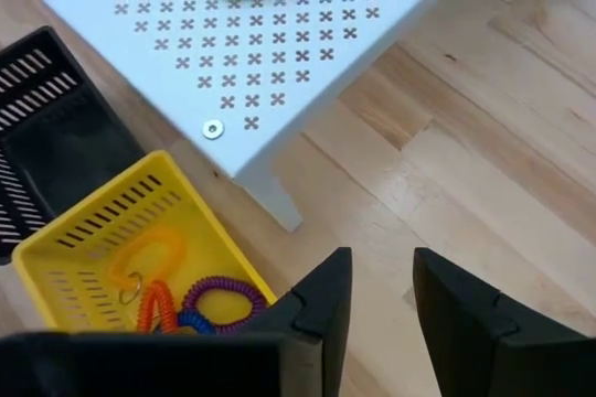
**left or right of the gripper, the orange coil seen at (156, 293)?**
Left

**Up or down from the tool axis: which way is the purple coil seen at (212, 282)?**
Down

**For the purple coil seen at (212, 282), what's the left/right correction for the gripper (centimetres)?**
11 centimetres left

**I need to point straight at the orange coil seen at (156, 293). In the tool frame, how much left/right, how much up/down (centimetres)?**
14 centimetres left, 9 centimetres down

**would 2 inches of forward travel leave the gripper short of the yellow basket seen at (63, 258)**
Yes

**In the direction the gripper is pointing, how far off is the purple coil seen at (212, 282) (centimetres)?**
13 centimetres

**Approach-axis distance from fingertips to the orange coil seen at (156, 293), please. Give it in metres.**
0.11 metres

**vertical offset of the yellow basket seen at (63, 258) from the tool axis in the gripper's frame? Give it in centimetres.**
7 centimetres down

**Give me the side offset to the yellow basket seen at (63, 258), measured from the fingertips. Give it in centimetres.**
21 centimetres left

